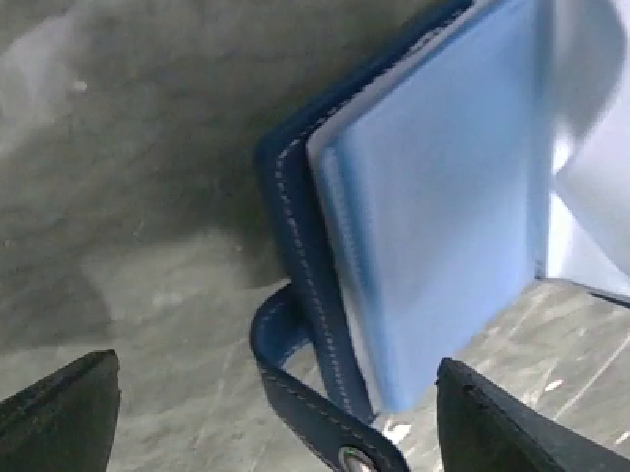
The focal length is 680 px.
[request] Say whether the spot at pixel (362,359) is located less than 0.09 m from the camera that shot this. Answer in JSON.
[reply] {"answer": false}
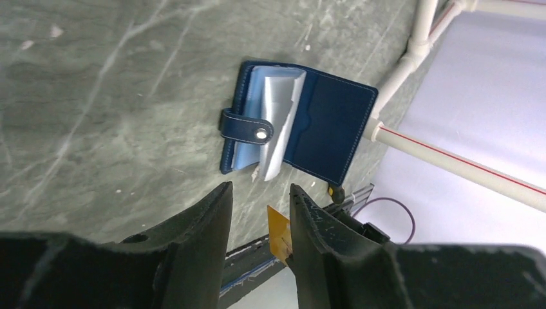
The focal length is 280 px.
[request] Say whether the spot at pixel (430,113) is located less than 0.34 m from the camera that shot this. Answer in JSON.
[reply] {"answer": false}
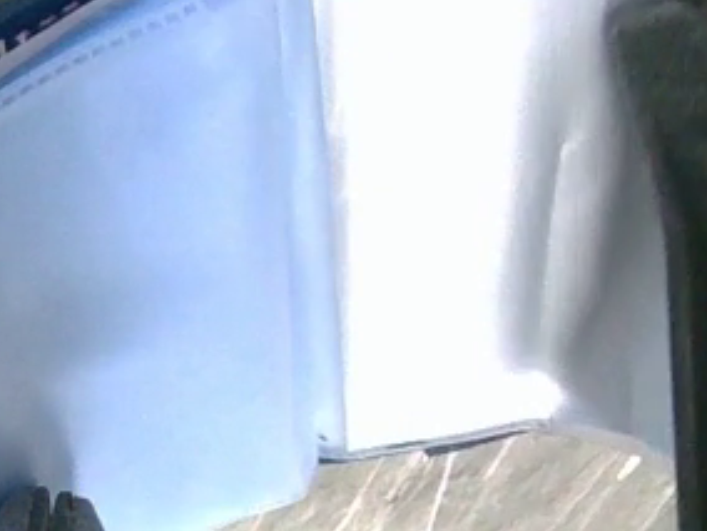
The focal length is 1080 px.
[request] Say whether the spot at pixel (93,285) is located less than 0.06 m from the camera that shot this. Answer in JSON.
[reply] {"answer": false}
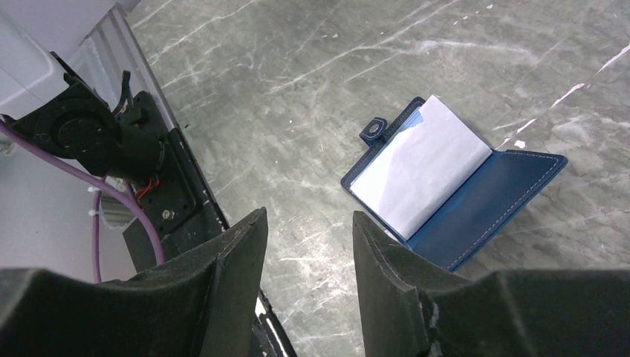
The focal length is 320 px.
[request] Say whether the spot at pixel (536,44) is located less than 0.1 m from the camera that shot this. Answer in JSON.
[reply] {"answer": false}
